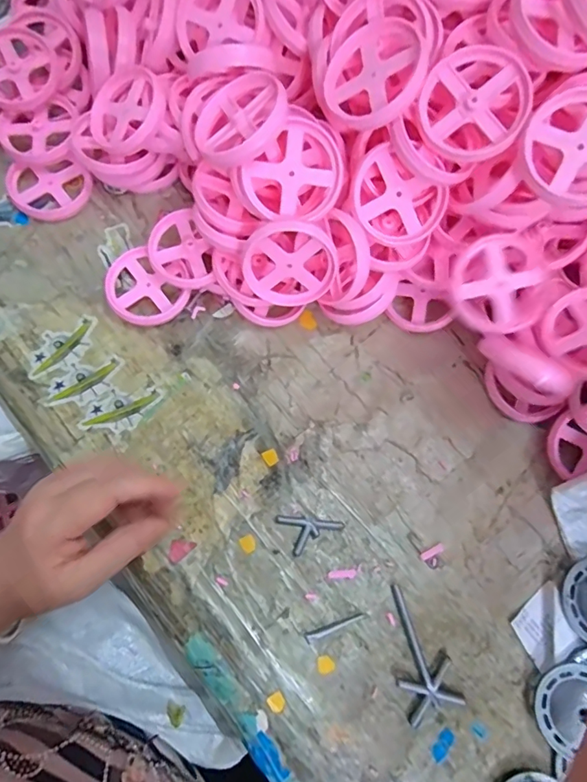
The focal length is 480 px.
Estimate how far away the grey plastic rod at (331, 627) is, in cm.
32.6
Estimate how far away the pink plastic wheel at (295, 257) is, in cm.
32.9
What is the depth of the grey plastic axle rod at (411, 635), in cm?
32.8
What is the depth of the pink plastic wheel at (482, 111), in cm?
28.9
